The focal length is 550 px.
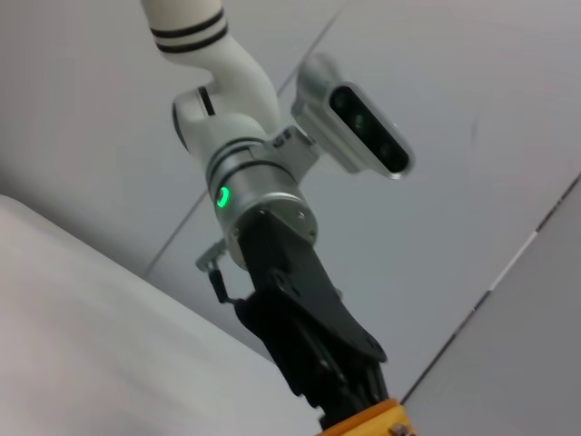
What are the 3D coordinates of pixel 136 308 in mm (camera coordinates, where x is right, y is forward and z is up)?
(-204, 704, -113)

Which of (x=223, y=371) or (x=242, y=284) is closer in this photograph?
(x=223, y=371)

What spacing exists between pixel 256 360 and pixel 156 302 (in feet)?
0.58

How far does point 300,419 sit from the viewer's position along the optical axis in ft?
2.48

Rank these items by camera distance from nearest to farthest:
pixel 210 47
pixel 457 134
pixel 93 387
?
pixel 210 47 → pixel 93 387 → pixel 457 134

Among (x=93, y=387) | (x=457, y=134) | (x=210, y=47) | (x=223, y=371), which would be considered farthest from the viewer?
(x=457, y=134)

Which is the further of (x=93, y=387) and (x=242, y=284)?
(x=242, y=284)

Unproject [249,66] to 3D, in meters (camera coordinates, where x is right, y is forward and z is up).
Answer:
(-0.038, 0.443, 0.123)

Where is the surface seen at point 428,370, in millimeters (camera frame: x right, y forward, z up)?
(221, 922, -251)

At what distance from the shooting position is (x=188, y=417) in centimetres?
56.5

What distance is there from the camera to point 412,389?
929 millimetres

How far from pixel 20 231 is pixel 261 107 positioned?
0.39 meters

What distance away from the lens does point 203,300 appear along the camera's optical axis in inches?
33.13

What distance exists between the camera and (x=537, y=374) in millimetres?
745

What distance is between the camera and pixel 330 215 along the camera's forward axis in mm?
835

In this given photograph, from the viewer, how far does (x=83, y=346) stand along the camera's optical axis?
0.55m

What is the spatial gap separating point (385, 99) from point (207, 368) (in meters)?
0.45

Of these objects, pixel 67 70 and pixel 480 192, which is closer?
pixel 67 70

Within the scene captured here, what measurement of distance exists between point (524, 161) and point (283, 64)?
40.7cm

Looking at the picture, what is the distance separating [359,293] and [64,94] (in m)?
0.52

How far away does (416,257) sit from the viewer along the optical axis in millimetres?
875

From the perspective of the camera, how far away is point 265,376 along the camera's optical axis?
0.80 meters

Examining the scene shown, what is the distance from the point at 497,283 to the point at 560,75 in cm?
33.8
